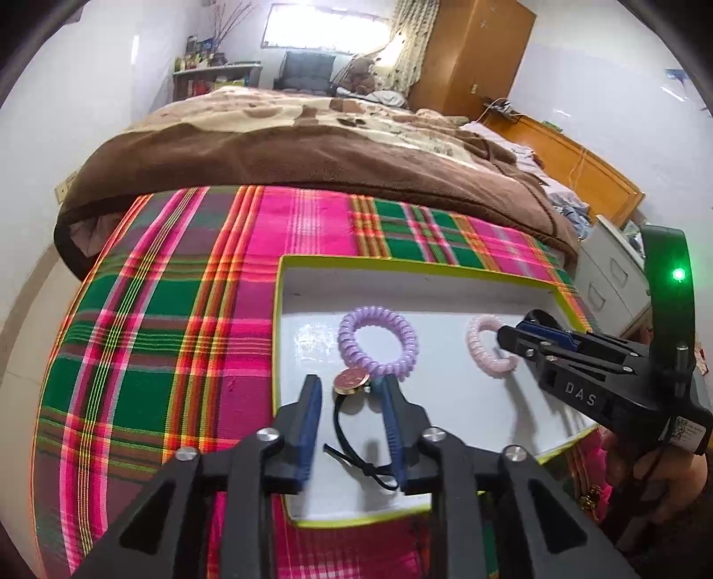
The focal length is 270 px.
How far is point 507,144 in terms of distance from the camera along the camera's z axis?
1.308 m

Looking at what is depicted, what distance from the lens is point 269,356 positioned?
0.518 feet

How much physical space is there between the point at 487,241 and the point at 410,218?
0.369 ft

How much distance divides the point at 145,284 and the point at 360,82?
8.822 feet

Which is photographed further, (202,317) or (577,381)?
(202,317)

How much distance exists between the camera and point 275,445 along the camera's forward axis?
75 millimetres

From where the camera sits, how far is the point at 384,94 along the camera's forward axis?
1961mm

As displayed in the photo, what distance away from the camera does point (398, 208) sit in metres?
0.313

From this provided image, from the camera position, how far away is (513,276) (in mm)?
222

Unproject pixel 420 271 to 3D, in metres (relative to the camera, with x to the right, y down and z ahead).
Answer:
(0.050, -0.030, 0.199)

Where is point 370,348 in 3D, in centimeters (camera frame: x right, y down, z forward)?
(1.1, 2.4, 17.5)

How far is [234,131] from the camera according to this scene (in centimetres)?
52.2

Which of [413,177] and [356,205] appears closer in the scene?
[356,205]

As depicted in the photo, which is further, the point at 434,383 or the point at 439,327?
the point at 439,327

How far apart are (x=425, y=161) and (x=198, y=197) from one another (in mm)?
673

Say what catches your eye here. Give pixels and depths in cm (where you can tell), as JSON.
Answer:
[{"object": "rose-gold disc", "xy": [351, 380], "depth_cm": 14.7}, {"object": "purple spiral hair tie", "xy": [375, 340]}, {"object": "plaid cloth", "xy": [178, 333], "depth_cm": 15.0}, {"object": "pink spiral hair tie", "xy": [487, 349]}]

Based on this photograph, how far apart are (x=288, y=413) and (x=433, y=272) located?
0.153 metres

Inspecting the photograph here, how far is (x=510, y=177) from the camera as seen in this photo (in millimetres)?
939
